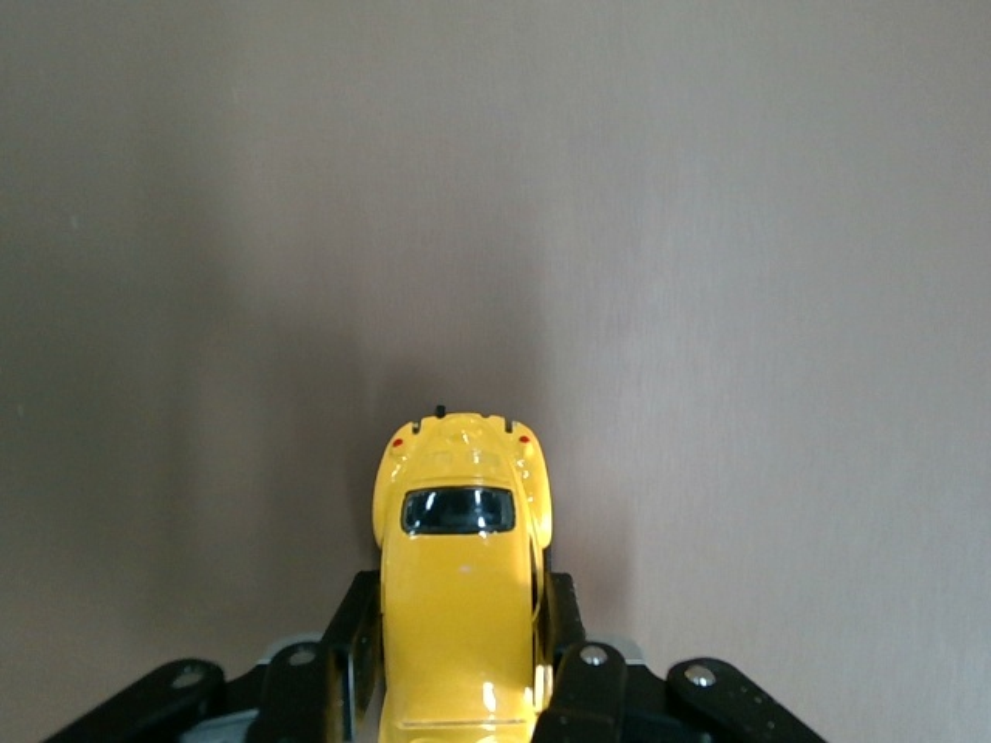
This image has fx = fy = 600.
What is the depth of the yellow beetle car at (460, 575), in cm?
14.2
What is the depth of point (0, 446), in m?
0.17
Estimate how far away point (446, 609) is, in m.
0.13
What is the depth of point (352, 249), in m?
0.17
